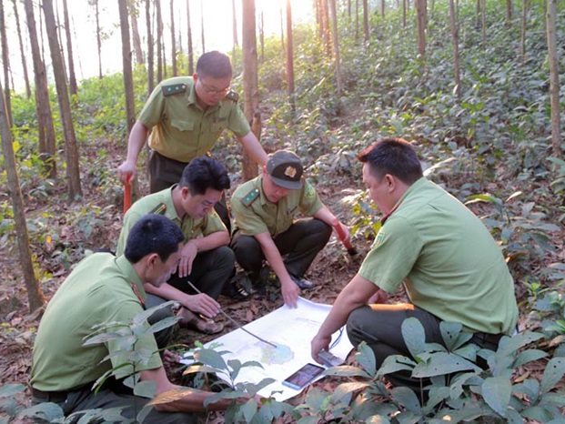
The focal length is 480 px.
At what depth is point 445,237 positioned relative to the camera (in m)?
2.08

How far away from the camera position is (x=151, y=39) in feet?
26.5

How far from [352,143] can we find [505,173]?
2.15 m

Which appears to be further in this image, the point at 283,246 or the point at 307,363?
the point at 283,246

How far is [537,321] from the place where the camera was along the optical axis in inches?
103

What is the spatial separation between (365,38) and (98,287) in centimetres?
1305

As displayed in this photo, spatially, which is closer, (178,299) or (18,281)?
(178,299)

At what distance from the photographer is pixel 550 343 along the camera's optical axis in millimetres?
2380

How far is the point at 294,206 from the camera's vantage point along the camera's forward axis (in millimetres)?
3683

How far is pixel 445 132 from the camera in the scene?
542 centimetres

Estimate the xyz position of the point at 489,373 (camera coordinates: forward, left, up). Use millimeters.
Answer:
(1865, -813, -632)

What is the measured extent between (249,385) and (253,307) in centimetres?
167

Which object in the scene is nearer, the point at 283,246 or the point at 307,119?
the point at 283,246

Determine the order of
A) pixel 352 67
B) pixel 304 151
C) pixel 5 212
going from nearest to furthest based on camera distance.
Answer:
pixel 5 212 < pixel 304 151 < pixel 352 67

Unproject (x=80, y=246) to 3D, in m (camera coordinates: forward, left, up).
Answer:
(4.97, 2.08, -0.35)

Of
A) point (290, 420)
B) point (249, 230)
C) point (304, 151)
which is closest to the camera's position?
point (290, 420)

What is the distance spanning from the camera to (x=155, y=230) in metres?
2.14

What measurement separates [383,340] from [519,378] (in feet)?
2.60

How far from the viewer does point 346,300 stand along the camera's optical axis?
2.29 metres

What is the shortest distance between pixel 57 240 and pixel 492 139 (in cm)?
470

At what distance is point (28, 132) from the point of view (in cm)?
1164

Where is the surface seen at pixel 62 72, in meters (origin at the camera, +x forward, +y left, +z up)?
(6.58, 3.01, 1.91)

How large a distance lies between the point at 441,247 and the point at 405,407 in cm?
69
